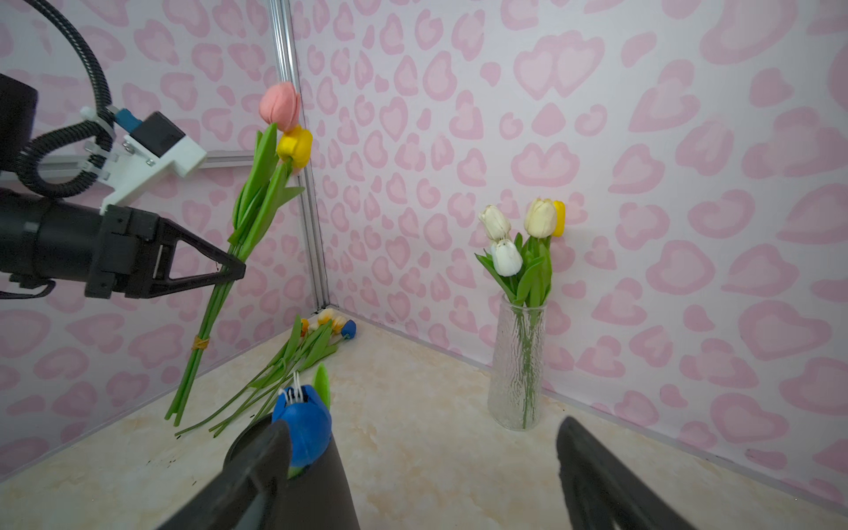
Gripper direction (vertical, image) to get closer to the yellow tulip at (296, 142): up.
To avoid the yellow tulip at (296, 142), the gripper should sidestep right.
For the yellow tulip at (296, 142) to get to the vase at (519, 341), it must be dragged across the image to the right.
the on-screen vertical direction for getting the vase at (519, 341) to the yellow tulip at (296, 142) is up
